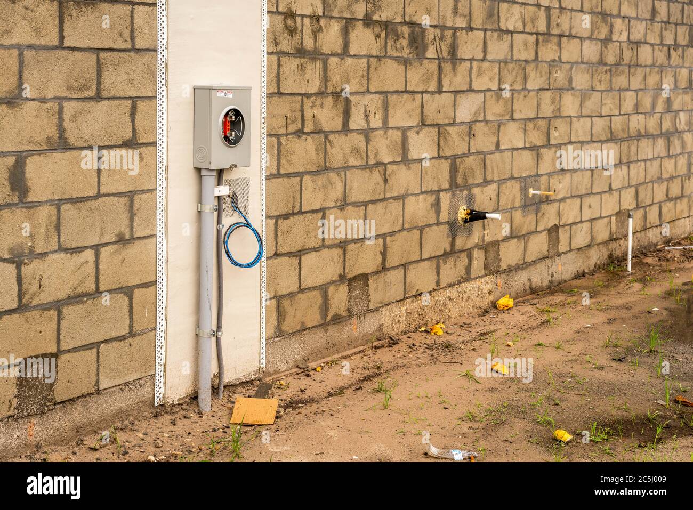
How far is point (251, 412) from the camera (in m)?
4.625
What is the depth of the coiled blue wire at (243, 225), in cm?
475.0
